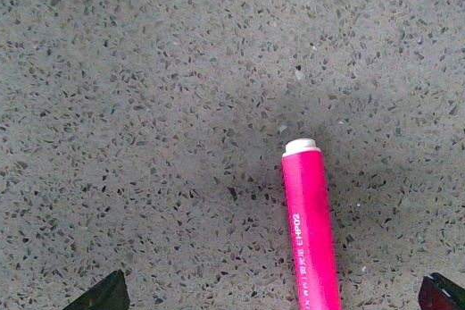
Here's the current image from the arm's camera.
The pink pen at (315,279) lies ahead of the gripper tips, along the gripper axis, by 2 centimetres.
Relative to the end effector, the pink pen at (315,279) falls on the right.
